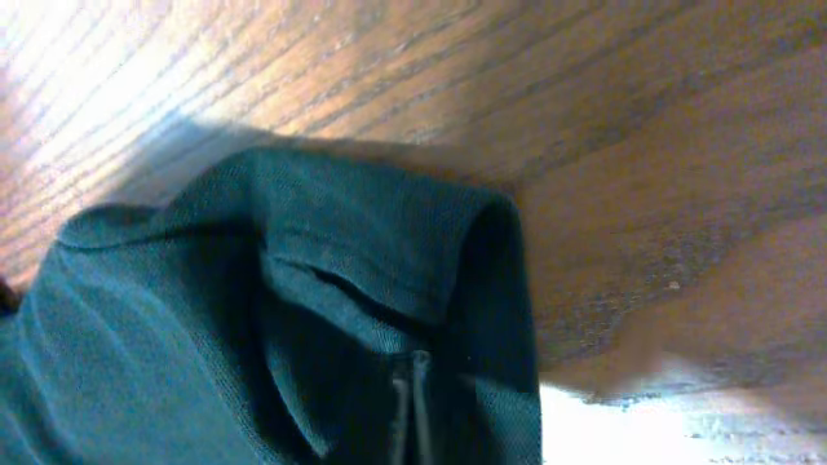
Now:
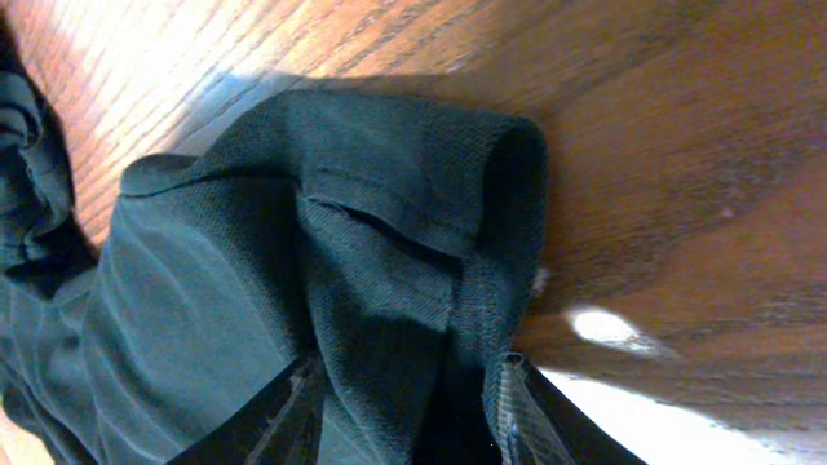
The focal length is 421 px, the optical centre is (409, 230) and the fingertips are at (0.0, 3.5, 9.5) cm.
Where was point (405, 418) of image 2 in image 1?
out of view
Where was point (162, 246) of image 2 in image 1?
[102, 300]
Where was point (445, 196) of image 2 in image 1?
[418, 264]
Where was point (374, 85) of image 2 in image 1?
[345, 147]
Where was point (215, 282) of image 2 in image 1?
[161, 338]
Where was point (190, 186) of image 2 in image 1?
[145, 244]
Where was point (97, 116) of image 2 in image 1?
[29, 150]
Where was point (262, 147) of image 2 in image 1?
[226, 204]
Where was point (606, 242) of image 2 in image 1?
[568, 308]
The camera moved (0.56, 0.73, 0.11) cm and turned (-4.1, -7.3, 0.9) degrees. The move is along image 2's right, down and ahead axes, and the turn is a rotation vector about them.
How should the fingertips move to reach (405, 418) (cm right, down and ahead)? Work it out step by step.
Match in image 1: out of view, so can't triangulate
Depth by eye ≈ 9.8 cm
Right of the camera = (x − centre x) × depth ÷ focal length = (405 − 409) × 9.8 ÷ 421 = -0.1 cm
Down from the camera = (y − centre y) × depth ÷ focal length = (418 − 230) × 9.8 ÷ 421 = 4.4 cm
Offset = (right, down, depth) − fingertips = (-0.1, 4.4, 9.8) − (0.0, 3.5, 9.5) = (-0.1, 0.9, 0.3) cm
If I closed now, would that point be between the fingertips? yes
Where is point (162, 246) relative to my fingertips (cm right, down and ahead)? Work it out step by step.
Match in image 1: (102, 300)
Lens distortion: small
With the camera's turn undone = (102, 300) rotated by (4.1, 7.3, -0.9) degrees = (181, 269)
Disparity in y = 269 − 246 = 23 px
Pixels from centre = 269 − 230 = 39 px
Depth = (focal length × move down − pixels from centre × move ahead) ÷ disparity = (421 × 0.73 − 39 × 0.11) ÷ 23 = (307.33 − 4.29) ÷ 23 = 303.04 ÷ 23 = 13.2 cm
Right of the camera = (x − centre x) × depth ÷ focal length = (162 − 409) × 13.2 ÷ 421 = -7.7 cm
Down from the camera = (y − centre y) × depth ÷ focal length = (246 − 230) × 13.2 ÷ 421 = 0.5 cm
Offset = (right, down, depth) − fingertips = (-7.7, 0.5, 13.2) − (0.0, 3.5, 9.5) = (-7.7, -3.0, 3.7) cm
If I closed now, would that point be between the fingertips? no
